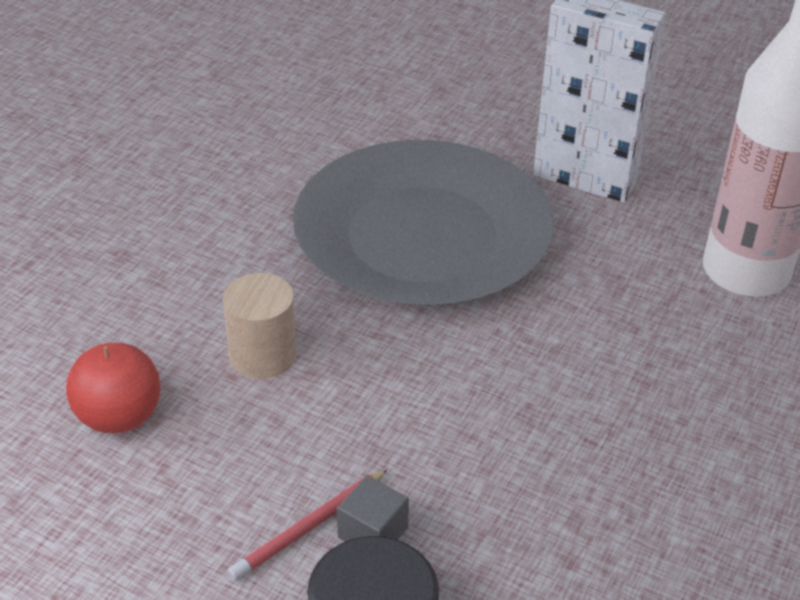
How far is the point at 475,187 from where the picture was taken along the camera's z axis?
116.3 centimetres

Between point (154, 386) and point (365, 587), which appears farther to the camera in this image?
point (154, 386)

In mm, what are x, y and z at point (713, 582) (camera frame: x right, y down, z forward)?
(213, 192, 859)

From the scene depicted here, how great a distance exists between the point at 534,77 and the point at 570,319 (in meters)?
0.364

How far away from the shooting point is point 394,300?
1.028 meters

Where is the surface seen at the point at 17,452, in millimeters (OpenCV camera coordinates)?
(-282, 113, 935)

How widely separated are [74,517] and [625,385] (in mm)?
427

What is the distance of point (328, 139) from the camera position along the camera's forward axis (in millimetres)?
1230

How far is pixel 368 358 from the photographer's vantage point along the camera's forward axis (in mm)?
1011

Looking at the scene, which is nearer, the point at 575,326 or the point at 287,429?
the point at 287,429

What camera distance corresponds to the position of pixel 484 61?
1.337 m

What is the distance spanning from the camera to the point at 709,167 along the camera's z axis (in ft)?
3.952

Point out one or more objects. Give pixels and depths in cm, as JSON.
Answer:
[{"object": "box", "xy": [597, 94], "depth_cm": 110.3}, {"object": "block", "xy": [372, 511], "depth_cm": 85.5}]

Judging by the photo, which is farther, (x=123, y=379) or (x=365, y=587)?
(x=123, y=379)

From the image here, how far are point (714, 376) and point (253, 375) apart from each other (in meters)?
0.364

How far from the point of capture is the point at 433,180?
1.173 meters

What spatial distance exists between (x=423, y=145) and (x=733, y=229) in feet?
1.002

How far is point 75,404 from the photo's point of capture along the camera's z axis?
36.11 inches
